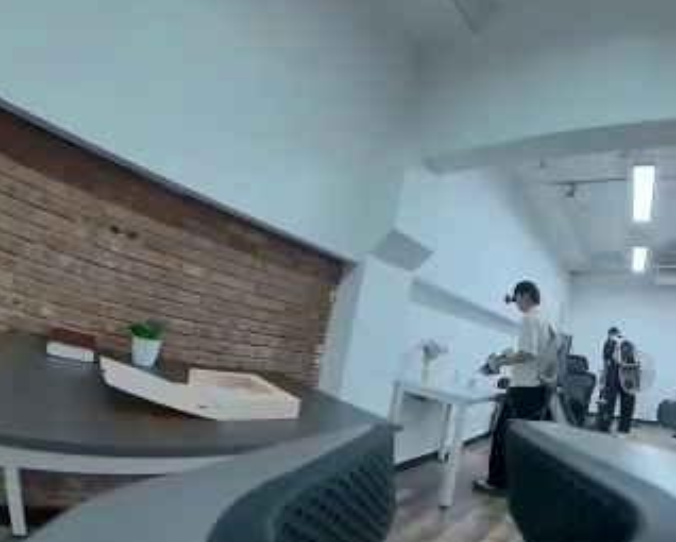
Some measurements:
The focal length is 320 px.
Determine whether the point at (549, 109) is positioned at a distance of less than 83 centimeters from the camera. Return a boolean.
False
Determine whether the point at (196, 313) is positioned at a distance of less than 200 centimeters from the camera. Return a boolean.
True
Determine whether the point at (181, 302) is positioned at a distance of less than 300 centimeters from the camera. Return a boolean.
True
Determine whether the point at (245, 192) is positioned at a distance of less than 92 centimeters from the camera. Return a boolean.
False
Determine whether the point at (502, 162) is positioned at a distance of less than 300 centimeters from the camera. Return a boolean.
True
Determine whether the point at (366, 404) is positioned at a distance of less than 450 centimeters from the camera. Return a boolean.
True
